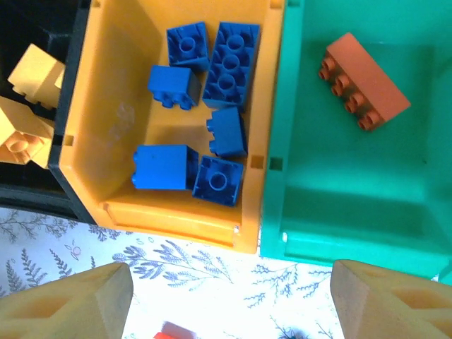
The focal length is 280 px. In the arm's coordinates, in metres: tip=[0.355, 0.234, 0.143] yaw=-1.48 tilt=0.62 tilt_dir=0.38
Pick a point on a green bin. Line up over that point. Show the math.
Green bin: pixel (339, 183)
Going straight down, the gripper lands at: (256, 246)
Offset right in the image: about 0.058 m
Offset up in the image: about 0.040 m
Image right, in the arm's axes = (cos(yaw), sin(yaw)) = (cos(-1.48), sin(-1.48)) = (0.091, -0.996)
Image up, in the arm's axes = (-sin(yaw), cos(yaw)) = (0.996, 0.091)
Move = offset right * image right + offset up * image up = 0.058 * (0.091, -0.996) + 0.040 * (0.996, 0.091) = (0.045, -0.054) m
New position = tip + move = (0.355, 0.234) + (0.045, -0.054) = (0.400, 0.180) m
Length of the move = sqrt(0.045^2 + (-0.054)^2) = 0.070 m
Already lined up (within 0.02 m)? 0.070 >= 0.02, so no
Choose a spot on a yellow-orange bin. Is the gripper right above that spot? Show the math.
Yellow-orange bin: pixel (120, 113)
Going straight down, the gripper lands at: (256, 246)
Offset right in the image: about -0.094 m
Offset up in the image: about 0.093 m
Image right, in the arm's axes = (cos(yaw), sin(yaw)) = (cos(-1.48), sin(-1.48)) = (0.091, -0.996)
Image up, in the arm's axes = (-sin(yaw), cos(yaw)) = (0.996, 0.091)
Move = offset right * image right + offset up * image up = -0.094 * (0.091, -0.996) + 0.093 * (0.996, 0.091) = (0.084, 0.102) m
New position = tip + move = (0.355, 0.234) + (0.084, 0.102) = (0.439, 0.336) m
Length of the move = sqrt(0.084^2 + 0.102^2) = 0.132 m
Lined up (within 0.02 m)? 0.132 >= 0.02, so no
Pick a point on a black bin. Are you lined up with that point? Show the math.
Black bin: pixel (28, 194)
Going straight down, the gripper lands at: (256, 246)
Offset right in the image: about -0.176 m
Offset up in the image: about 0.037 m
Image right, in the arm's axes = (cos(yaw), sin(yaw)) = (cos(-1.48), sin(-1.48)) = (0.091, -0.996)
Image up, in the arm's axes = (-sin(yaw), cos(yaw)) = (0.996, 0.091)
Move = offset right * image right + offset up * image up = -0.176 * (0.091, -0.996) + 0.037 * (0.996, 0.091) = (0.021, 0.179) m
New position = tip + move = (0.355, 0.234) + (0.021, 0.179) = (0.376, 0.413) m
Length of the move = sqrt(0.021^2 + 0.179^2) = 0.180 m
Lined up (within 0.02 m)? 0.180 >= 0.02, so no
